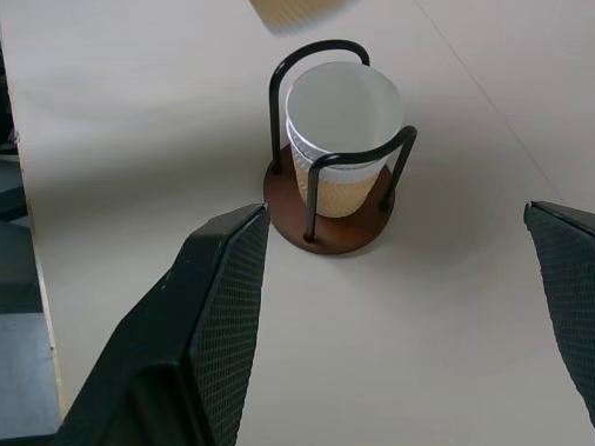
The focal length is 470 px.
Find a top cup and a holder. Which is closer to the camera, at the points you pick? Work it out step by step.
Top cup: pixel (346, 107), depth ≈ 28.1 cm
Holder: pixel (325, 234), depth ≈ 35.6 cm
Depths: 28.1 < 35.6
Closer: top cup
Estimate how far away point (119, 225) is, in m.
0.353
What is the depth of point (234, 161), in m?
0.386
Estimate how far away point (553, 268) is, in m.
0.093
